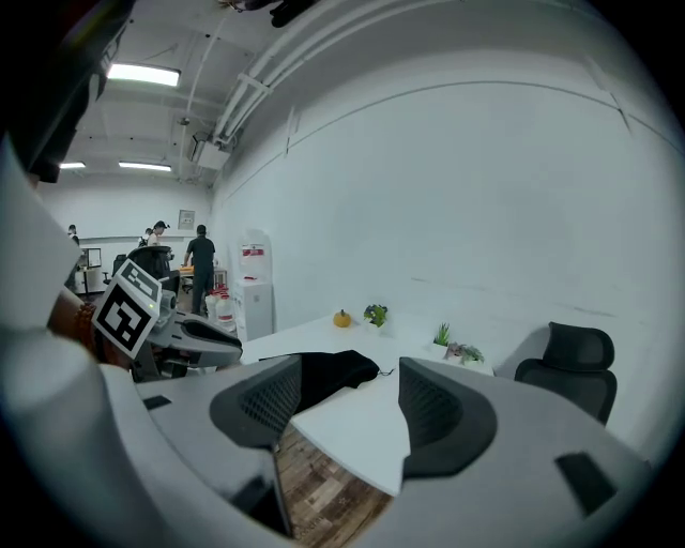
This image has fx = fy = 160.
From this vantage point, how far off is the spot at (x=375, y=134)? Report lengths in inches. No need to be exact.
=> That's 30in.
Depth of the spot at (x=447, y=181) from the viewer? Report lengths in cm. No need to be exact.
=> 57cm, roughly.
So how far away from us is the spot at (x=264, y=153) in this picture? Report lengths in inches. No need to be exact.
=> The spot at (x=264, y=153) sits about 62in away.
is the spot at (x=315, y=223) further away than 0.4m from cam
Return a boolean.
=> true
